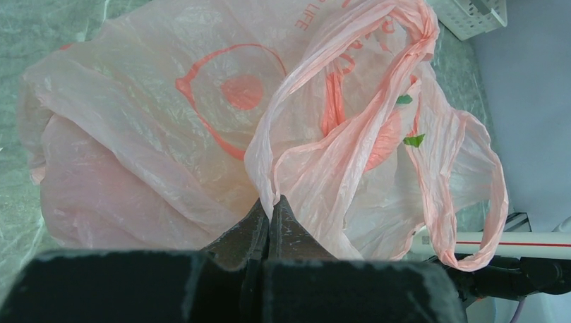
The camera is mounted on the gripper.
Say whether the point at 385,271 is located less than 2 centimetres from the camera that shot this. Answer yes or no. No
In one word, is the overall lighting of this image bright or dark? Bright
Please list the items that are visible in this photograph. A translucent plastic bag with red printing, small green pieces, a dark gripper, a greenish surface and part of a pale basket are visible.
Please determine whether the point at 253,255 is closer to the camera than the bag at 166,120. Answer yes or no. Yes
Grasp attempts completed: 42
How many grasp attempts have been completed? A total of 42 grasp attempts have been completed.
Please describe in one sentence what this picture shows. The picture shows a dark gripper positioned at a crumpled, translucent plastic bag with red markings on a greenish surface.
